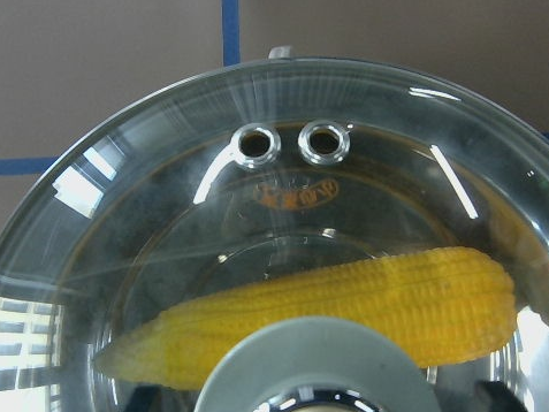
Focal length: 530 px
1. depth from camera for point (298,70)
Approximately 191 mm
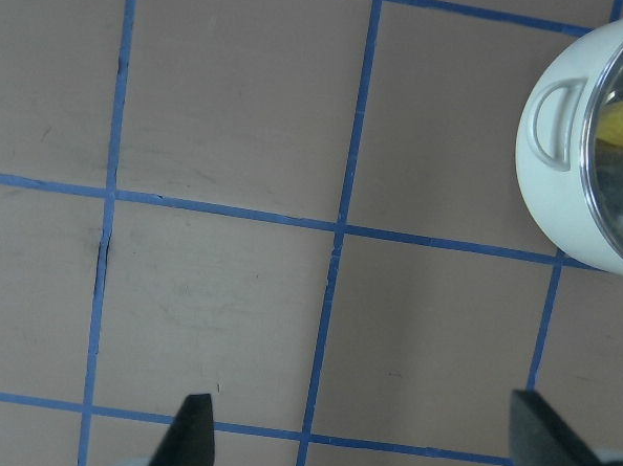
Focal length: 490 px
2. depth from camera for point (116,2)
Approximately 475 mm
